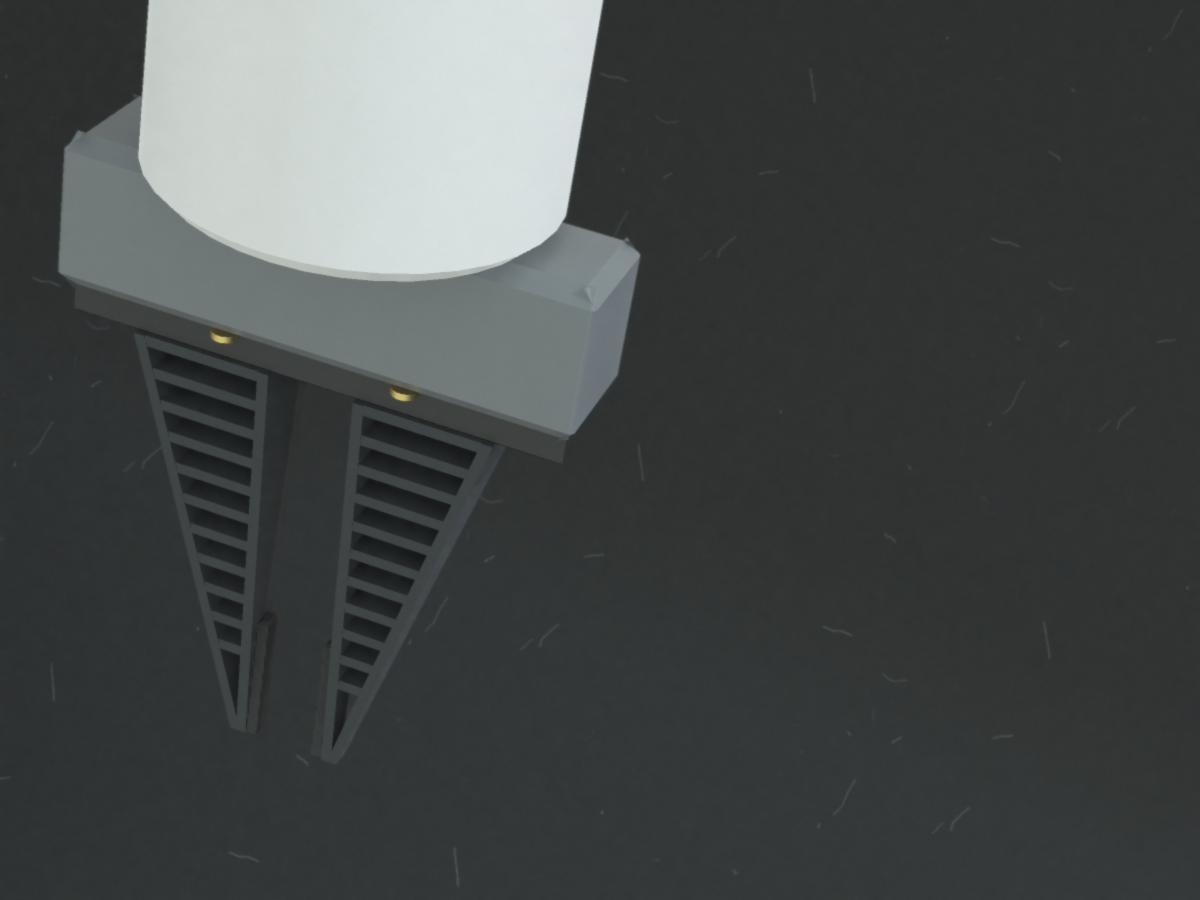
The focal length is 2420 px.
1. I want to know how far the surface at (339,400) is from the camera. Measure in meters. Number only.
1.49
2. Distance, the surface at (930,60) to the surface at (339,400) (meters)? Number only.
0.43
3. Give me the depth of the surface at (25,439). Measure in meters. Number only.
1.49
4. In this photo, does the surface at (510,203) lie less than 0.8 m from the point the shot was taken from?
yes
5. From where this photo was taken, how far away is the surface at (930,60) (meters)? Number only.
1.53
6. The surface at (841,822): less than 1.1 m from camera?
no
